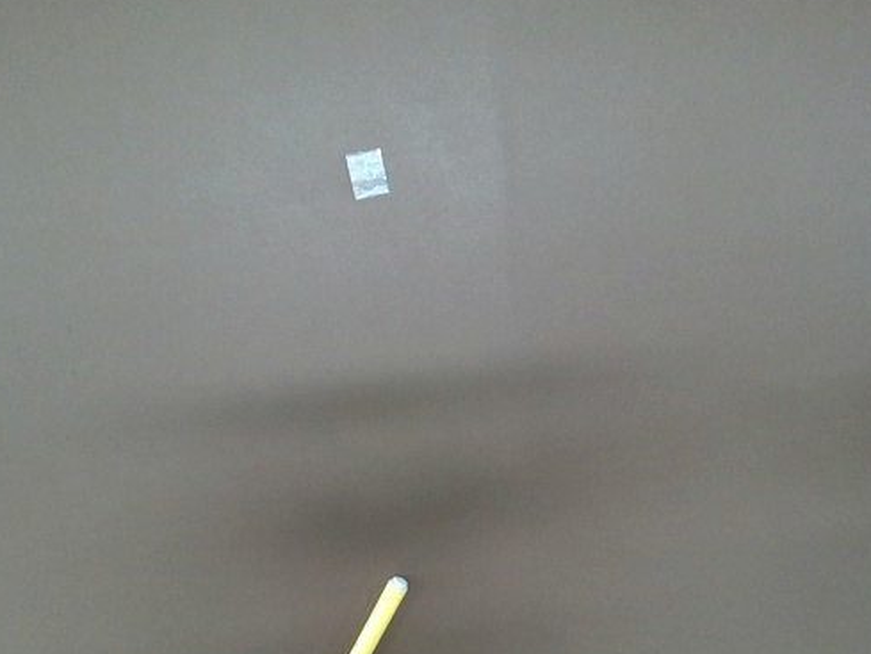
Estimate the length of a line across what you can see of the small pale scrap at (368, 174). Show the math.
Real size ~ 3.0 cm
Edge pixels: (362, 152), (374, 197)
Size in pixels = sqrt((374 - 362)**2 + (197 - 152)**2) = 47 px
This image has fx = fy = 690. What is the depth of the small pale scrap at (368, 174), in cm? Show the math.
Distance = focal length * real size / size in pixels = 690 * 3.0 / 47 = 44.0 cm
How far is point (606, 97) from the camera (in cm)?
45.6
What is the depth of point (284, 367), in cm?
49.6
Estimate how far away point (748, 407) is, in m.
0.509
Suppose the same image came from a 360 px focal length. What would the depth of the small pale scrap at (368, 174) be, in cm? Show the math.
Distance = focal length * real size / size in pixels = 360 * 3.0 / 47 = 23.0 cm
